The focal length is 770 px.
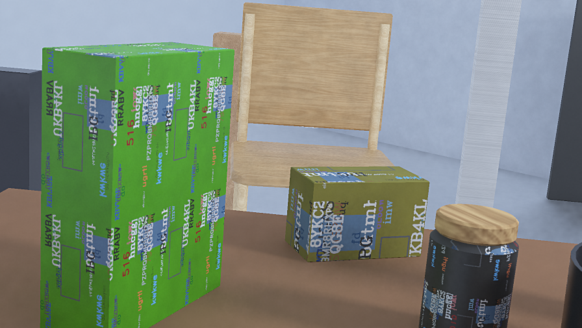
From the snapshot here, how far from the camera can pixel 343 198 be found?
73.5cm

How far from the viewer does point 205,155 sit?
0.60 metres

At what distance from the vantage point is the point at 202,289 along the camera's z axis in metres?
0.64

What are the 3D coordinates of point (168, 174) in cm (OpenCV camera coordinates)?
(-8.9, 0.7, 56.1)

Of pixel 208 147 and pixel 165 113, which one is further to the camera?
pixel 208 147

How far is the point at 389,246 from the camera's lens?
2.510 ft

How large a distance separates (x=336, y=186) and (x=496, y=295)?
0.22m

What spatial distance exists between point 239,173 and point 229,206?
28.46 inches

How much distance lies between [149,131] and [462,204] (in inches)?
9.60

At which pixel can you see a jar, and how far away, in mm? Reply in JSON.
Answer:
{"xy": [469, 268], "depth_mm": 548}

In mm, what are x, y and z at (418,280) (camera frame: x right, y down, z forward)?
(118, 108, 713)

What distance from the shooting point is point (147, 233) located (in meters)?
0.55

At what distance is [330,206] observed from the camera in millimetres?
732

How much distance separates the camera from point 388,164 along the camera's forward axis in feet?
6.78

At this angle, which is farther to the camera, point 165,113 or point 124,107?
point 165,113

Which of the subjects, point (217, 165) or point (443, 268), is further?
point (217, 165)

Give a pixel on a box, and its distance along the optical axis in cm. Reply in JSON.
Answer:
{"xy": [132, 180], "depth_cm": 52.2}

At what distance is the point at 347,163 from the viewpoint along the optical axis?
2.04 meters

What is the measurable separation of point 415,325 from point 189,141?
0.753ft
